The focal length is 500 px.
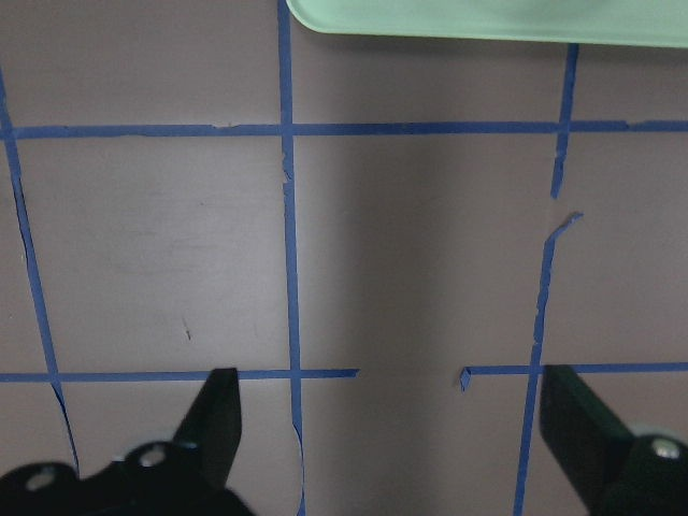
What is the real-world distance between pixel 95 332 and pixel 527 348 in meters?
0.42

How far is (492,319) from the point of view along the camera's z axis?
1.588ft

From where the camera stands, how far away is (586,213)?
0.46 m

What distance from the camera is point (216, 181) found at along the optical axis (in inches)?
17.29

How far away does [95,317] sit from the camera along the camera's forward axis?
47.4 cm

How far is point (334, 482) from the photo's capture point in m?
0.54

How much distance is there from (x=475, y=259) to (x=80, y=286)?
14.45 inches

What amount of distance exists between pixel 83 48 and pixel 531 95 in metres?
0.37

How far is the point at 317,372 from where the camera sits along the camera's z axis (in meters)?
0.50

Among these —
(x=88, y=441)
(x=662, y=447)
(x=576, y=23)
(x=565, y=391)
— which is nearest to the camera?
(x=662, y=447)

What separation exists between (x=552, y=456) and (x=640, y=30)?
0.41 metres

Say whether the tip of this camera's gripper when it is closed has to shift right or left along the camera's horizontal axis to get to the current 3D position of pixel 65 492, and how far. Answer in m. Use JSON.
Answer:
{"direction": "left", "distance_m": 0.064}

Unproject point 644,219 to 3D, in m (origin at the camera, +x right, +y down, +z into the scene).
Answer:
(0.266, -0.033, 0.458)

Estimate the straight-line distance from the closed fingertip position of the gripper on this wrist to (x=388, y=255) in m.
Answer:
0.31

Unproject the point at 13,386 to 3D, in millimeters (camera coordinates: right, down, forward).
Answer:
(-335, 129, 494)

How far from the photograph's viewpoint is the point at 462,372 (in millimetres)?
499

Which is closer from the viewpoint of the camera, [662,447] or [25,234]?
[662,447]

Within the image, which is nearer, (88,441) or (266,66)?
(266,66)

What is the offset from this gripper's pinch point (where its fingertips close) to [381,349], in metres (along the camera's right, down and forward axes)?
(0.016, 0.053, 0.332)

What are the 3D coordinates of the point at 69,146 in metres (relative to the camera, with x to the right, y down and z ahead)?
(-0.242, -0.093, 0.428)

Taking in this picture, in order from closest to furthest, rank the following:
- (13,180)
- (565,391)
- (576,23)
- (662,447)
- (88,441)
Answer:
(662,447)
(565,391)
(576,23)
(13,180)
(88,441)

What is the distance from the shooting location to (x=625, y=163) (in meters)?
0.44

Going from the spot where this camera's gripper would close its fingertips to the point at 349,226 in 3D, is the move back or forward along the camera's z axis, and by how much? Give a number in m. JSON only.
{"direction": "forward", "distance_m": 0.295}

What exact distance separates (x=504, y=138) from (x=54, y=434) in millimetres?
527

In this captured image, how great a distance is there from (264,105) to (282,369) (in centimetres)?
24.9

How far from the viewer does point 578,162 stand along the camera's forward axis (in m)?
0.44

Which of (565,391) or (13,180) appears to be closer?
(565,391)
